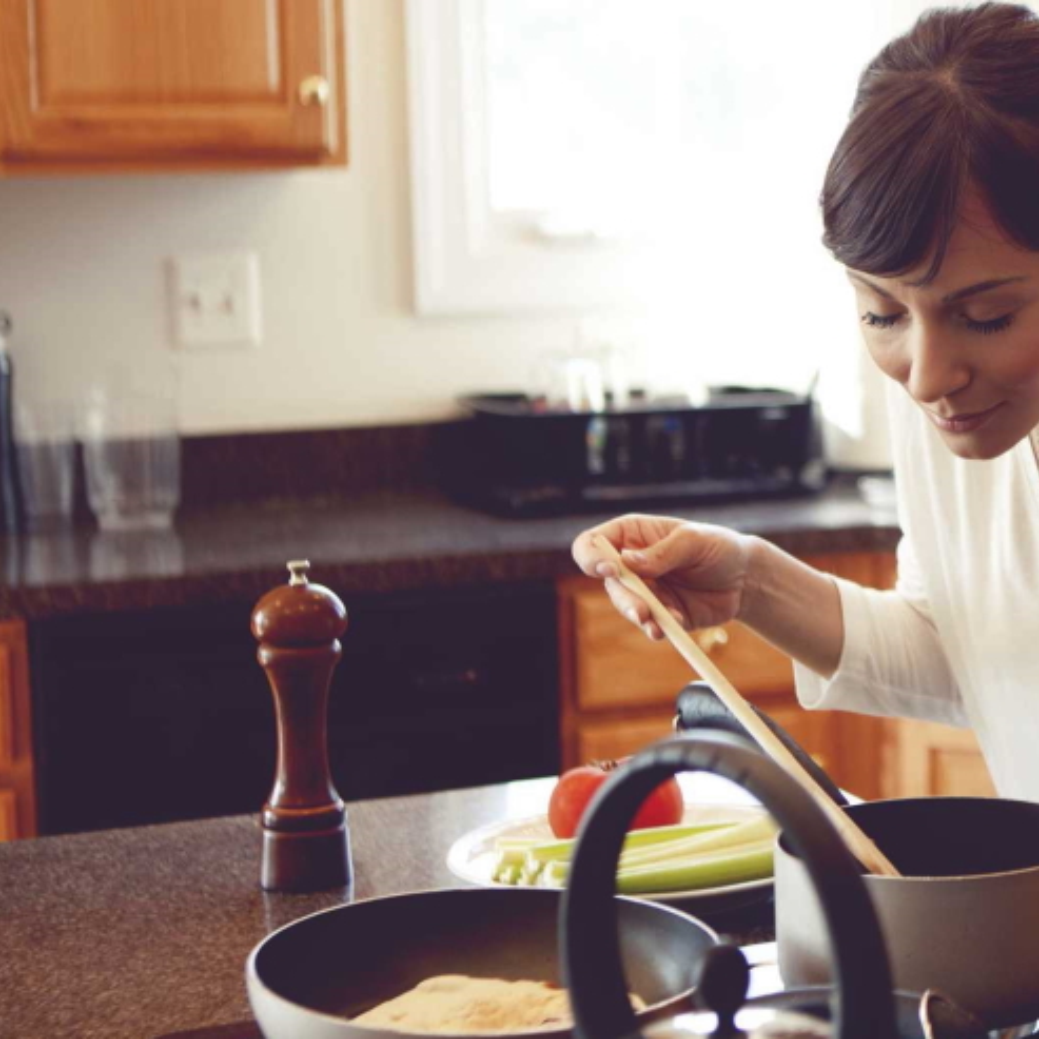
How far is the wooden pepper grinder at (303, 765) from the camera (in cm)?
135.4
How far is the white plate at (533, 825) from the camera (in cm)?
144.8
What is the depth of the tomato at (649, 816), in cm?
142.6
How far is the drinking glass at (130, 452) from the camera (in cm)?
297.9
